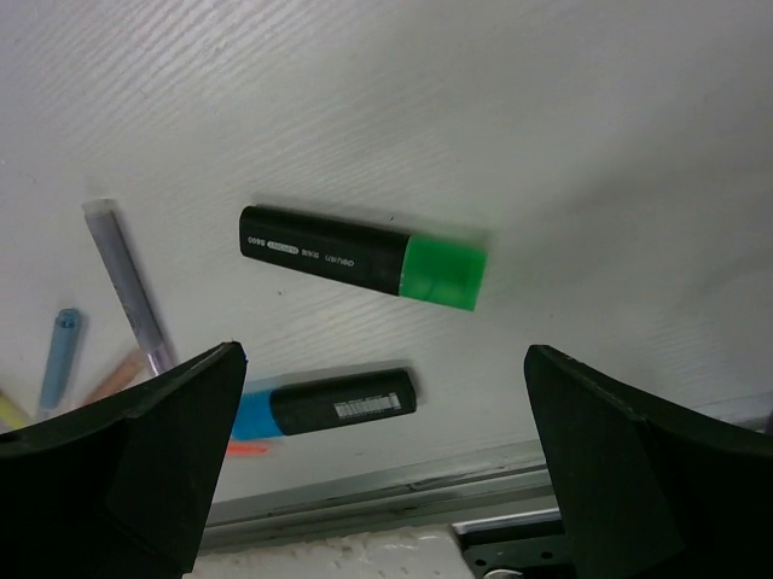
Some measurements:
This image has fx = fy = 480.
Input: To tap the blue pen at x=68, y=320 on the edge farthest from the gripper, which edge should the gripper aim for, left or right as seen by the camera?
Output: Left
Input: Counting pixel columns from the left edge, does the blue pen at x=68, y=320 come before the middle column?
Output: Yes
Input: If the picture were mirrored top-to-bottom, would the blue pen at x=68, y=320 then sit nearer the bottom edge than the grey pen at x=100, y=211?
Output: No
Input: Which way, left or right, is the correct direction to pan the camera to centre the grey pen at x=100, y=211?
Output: Left
